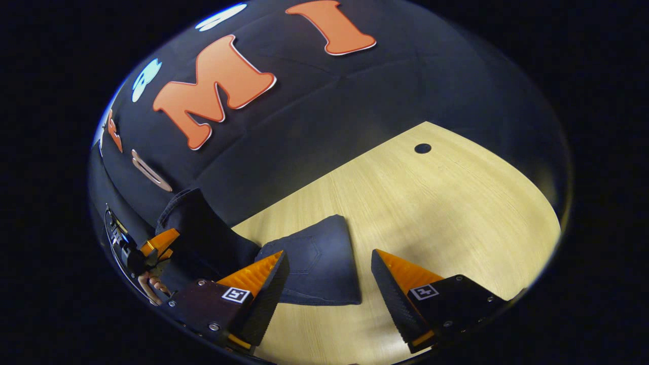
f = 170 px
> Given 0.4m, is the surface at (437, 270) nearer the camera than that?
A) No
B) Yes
B
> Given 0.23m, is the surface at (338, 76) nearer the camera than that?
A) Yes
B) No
B
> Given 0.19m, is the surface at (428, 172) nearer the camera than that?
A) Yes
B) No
B
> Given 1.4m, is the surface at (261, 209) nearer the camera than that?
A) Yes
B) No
A
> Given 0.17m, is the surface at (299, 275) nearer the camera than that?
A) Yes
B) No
B
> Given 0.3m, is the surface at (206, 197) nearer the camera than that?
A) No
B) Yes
A
